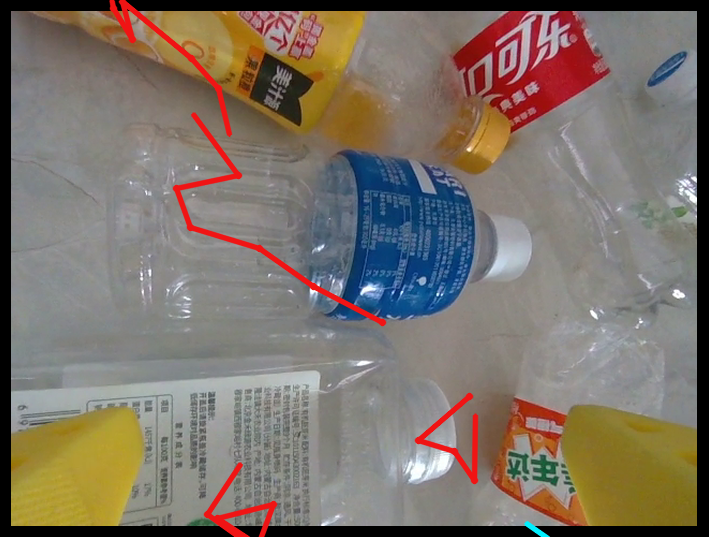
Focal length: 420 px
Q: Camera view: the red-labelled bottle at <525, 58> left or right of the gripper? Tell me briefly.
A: Pretty sure it's right.
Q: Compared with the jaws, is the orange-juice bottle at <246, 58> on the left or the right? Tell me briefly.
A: Looks like left.
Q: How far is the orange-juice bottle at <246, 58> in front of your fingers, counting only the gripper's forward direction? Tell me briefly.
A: Approximately 92 mm.
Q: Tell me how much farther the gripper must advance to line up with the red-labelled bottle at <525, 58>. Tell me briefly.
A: The red-labelled bottle at <525, 58>: 131 mm.
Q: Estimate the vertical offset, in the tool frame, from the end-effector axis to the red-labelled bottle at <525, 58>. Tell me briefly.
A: Estimate: 75 mm up.
